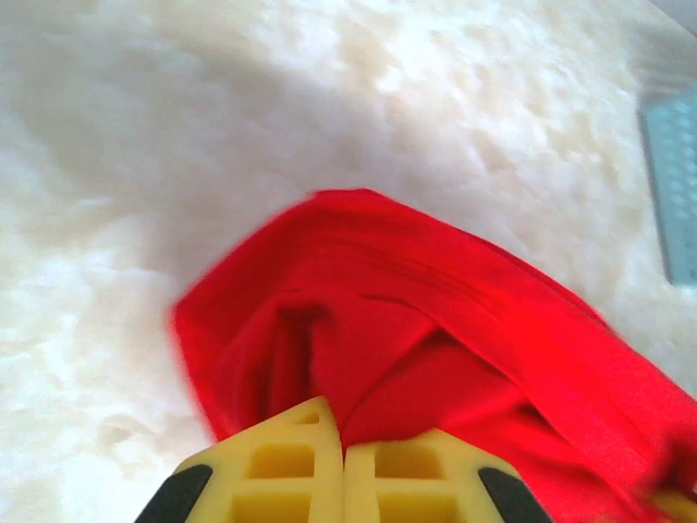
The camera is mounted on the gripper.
measured depth of the spot at column 205, row 90 ... 22.7 cm
measured depth of the spot at column 463, row 140 ... 31.7 cm
measured depth of the spot at column 686, row 247 ... 42.4 cm
measured depth of the spot at column 292, row 446 ... 7.2 cm
measured depth of the spot at column 492, row 140 ... 33.3 cm
measured depth of the spot at column 679, row 306 ... 45.4 cm
the spot at column 223, row 83 camera depth ... 23.3 cm
